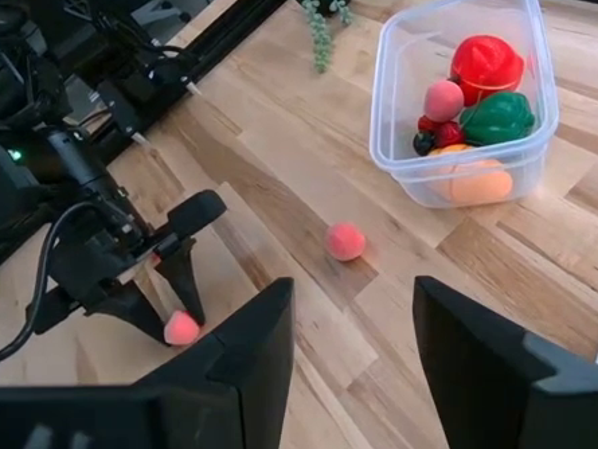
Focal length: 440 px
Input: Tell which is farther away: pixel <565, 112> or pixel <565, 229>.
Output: In terms of distance to the camera, between pixel <565, 112> and pixel <565, 229> the larger belongs to pixel <565, 112>.
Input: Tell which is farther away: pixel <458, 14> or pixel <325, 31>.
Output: In terms of distance to the camera, between pixel <458, 14> and pixel <325, 31> the larger belongs to pixel <325, 31>.
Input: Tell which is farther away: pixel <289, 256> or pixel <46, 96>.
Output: In terms of distance to the camera, between pixel <289, 256> and pixel <46, 96> the larger belongs to pixel <289, 256>.
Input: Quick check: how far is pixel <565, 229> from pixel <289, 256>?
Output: Taking depth into account, pixel <565, 229> and pixel <289, 256> are 0.227 m apart.
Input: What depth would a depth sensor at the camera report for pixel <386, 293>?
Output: Along the camera's viewing axis, pixel <386, 293> is 0.344 m out.
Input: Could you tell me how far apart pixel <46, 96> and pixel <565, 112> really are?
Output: A string stretched from pixel <46, 96> to pixel <565, 112> would measure 0.400 m.
